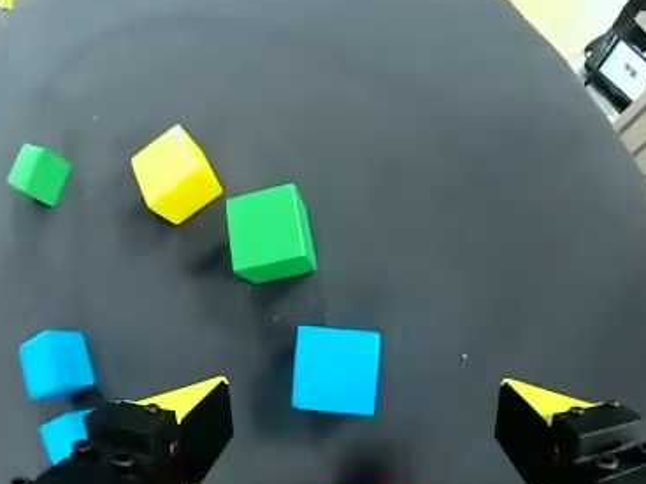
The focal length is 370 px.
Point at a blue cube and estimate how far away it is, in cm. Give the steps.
Location: (336, 360)
Endpoints: (293, 367), (377, 374)
Span in pixels = √((377 - 293)² + (374 - 367)²) = 84 px
True span ≈ 3.0 cm
Depth = focal length × true span / span in pixels = 370 × 3.0 / 84 = 13.2 cm
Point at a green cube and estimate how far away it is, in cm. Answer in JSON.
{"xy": [269, 225], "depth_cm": 13.8}
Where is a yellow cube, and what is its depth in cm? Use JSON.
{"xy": [172, 170], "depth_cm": 14.5}
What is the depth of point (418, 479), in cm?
14.1
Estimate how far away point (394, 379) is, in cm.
15.3
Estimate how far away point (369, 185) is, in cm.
17.4
